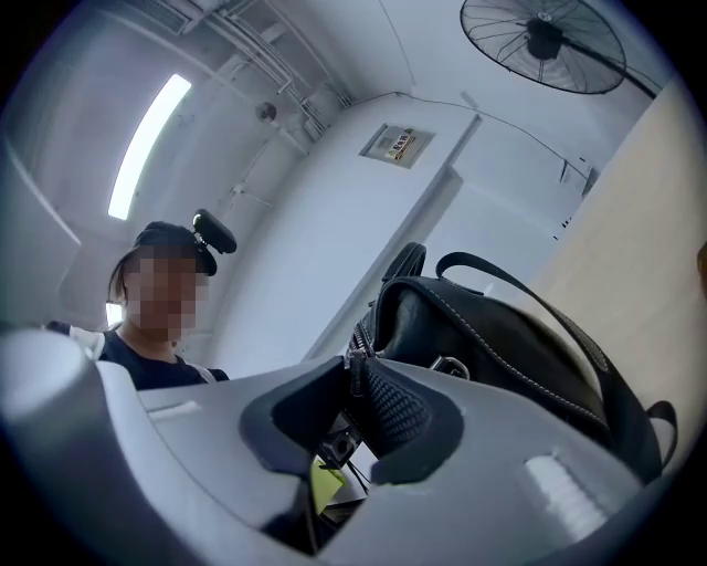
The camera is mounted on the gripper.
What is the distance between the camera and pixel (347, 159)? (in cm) approximately 137.9 cm
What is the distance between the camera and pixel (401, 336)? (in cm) approximately 10.8 cm
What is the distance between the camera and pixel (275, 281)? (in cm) approximately 152.6 cm
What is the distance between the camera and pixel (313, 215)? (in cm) approximately 143.7 cm
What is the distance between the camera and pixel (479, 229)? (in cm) approximately 93.7 cm
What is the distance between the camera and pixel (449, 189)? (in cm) approximately 106.2 cm
